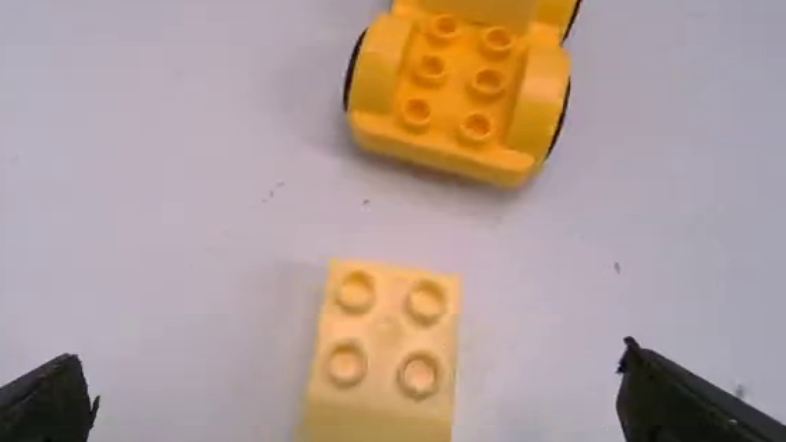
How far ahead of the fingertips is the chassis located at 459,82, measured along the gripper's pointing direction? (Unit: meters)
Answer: 0.081 meters
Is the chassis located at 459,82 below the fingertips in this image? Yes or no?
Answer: No
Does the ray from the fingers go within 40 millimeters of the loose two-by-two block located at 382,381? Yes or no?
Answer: Yes
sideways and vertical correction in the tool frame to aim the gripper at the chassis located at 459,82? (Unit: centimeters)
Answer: Right 3.0 centimeters, up 3.1 centimeters
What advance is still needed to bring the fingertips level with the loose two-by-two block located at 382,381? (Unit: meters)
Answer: 0.017 meters
